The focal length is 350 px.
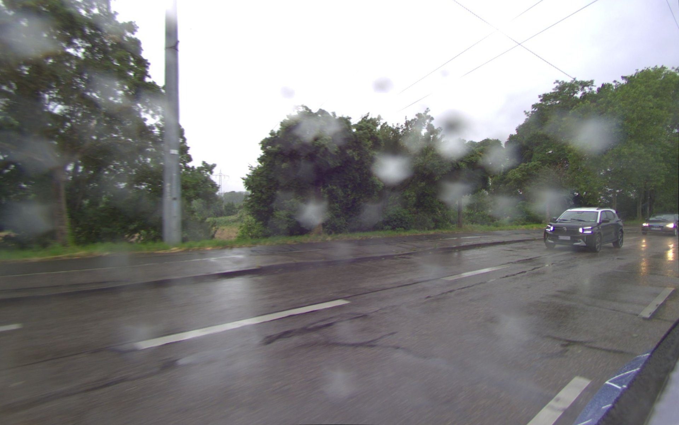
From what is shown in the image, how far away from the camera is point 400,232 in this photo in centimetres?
1648

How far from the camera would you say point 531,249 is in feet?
44.3

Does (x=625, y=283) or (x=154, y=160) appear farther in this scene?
(x=154, y=160)

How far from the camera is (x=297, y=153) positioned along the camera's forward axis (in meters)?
12.5

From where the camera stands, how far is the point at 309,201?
19326 millimetres

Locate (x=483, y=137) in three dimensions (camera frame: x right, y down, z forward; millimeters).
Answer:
(8313, -3805, 19599)

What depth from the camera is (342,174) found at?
47.0 ft

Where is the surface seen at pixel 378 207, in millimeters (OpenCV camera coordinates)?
(2598, -59, 21060)

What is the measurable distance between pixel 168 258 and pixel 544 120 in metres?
51.8

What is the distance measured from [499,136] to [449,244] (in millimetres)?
8493

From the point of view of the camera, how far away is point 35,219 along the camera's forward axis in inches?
453

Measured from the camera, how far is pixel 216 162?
1473 centimetres

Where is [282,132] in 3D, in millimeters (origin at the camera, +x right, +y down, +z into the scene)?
(-1766, -2438, 11773)

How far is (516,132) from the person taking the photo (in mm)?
51104

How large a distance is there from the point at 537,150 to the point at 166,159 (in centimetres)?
4605

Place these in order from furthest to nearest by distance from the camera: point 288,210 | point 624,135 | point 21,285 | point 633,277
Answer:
point 624,135 → point 288,210 → point 633,277 → point 21,285

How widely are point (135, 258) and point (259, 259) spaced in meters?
3.48

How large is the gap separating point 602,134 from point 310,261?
34109 millimetres

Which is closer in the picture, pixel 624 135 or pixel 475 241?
pixel 475 241

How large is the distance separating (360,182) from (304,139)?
4.85m

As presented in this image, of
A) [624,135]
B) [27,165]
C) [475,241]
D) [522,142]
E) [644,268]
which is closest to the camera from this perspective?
[644,268]

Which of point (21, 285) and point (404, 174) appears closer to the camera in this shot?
point (21, 285)

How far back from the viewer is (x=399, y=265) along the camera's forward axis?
941 cm
